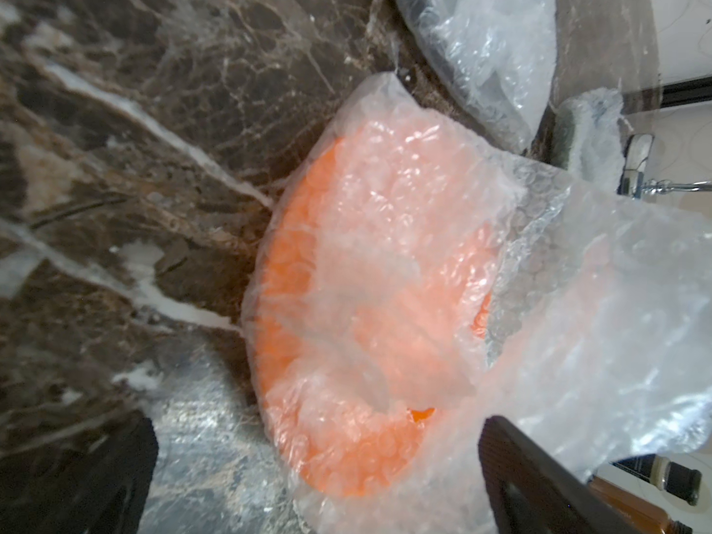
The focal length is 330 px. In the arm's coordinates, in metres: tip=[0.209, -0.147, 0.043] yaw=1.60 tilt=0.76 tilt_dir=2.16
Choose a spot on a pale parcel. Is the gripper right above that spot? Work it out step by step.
Pale parcel: pixel (589, 128)
Going straight down, the gripper lands at: (291, 416)
Gap right in the image ≈ 0.284 m
Gap up in the image ≈ 0.124 m
Image right, in the arm's axes = (cos(yaw), sin(yaw)) = (cos(1.60), sin(1.60)) = (-0.029, 1.000)
Image up, in the arm's axes = (-sin(yaw), cos(yaw)) = (-1.000, -0.029)
Move = gap right × image right + gap up × image up = 0.284 × (-0.029, 1.000) + 0.124 × (-1.000, -0.029) = (-0.132, 0.280) m
Target = tip + move = (0.209, -0.147) + (-0.132, 0.280) = (0.077, 0.133) m
Distance to move = √((-0.132)² + 0.280²) = 0.310 m
Lined up (within 0.02 m)? 0.310 ≥ 0.02, so no
